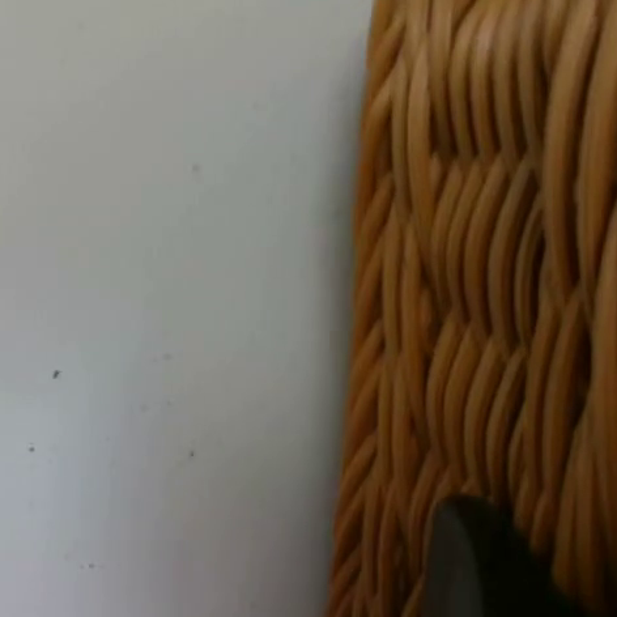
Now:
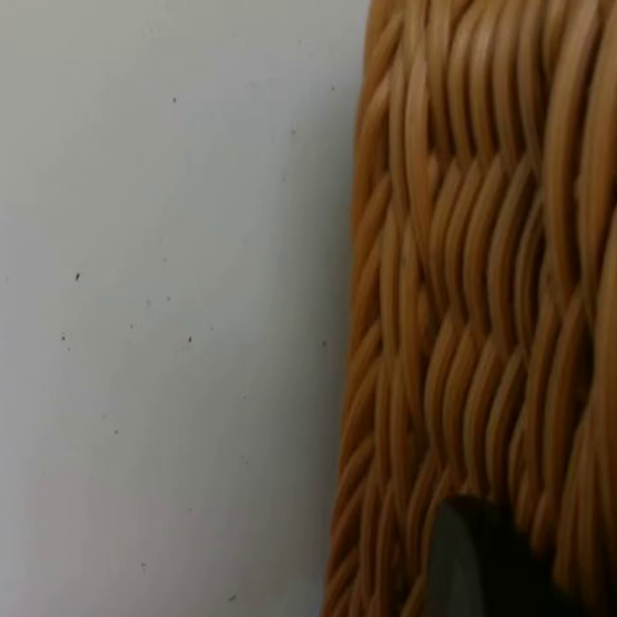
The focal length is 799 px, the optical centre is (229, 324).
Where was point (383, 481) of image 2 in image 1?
moved
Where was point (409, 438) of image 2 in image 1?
moved
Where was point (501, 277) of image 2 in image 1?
moved
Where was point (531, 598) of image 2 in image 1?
on the gripper
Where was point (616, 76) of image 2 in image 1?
moved
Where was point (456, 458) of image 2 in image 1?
moved
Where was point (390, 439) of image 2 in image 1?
moved
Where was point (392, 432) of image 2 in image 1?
moved
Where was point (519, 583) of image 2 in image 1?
on the gripper
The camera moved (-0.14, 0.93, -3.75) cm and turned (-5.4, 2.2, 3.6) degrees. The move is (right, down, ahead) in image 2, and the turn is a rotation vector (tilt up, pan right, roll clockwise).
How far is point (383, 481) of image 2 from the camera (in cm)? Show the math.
Same point in image 1: it moved, so can't triangulate
Estimated depth ≈ 14.8 cm
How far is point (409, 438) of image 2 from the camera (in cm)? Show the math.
Same point in image 1: it moved, so can't triangulate
Estimated depth ≈ 14.2 cm
